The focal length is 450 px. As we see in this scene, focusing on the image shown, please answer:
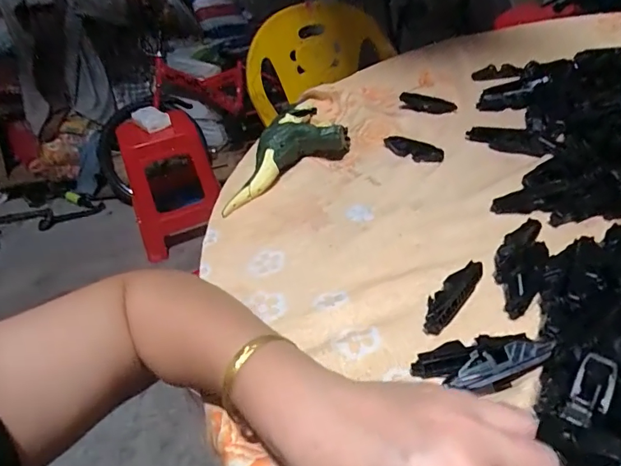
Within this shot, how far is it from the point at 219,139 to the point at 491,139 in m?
1.778

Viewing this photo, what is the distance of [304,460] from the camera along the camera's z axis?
0.203m

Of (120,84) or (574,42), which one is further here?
(120,84)

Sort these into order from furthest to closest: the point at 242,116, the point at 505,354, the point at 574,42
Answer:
1. the point at 242,116
2. the point at 574,42
3. the point at 505,354

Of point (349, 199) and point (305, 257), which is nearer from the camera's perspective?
point (305, 257)

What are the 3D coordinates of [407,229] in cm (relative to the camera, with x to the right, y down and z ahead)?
(9.7, -0.4, 44.9)

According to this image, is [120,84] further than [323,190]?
Yes

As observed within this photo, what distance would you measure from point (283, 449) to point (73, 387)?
139 mm

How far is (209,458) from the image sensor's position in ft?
3.519

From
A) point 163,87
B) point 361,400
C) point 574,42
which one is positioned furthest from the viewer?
point 163,87

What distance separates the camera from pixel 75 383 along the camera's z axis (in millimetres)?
266

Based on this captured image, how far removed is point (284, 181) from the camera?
55.0cm

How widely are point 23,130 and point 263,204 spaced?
1.589 metres

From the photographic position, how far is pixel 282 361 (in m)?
0.247

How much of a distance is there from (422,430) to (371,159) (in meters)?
0.424

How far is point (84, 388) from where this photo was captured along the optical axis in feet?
0.883

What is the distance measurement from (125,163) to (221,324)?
165.3 centimetres

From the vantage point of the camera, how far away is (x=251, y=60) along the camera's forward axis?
6.471 feet

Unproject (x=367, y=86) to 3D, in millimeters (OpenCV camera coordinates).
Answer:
(101, -257, 781)

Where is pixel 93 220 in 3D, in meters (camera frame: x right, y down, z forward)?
(-0.919, -0.051, 1.892)

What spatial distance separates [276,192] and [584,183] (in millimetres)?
319

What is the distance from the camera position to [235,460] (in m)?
0.283

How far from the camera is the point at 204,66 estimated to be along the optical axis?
80.63 inches
